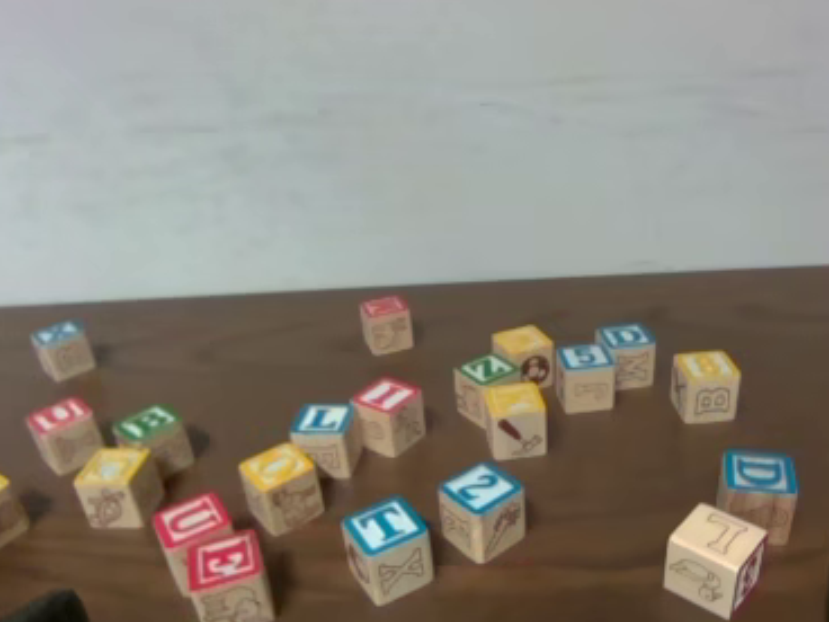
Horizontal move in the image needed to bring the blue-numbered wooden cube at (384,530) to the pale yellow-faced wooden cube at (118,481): left.
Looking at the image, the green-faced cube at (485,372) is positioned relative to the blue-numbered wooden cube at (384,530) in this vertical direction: up.
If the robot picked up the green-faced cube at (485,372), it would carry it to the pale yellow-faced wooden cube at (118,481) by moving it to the left in the frame.
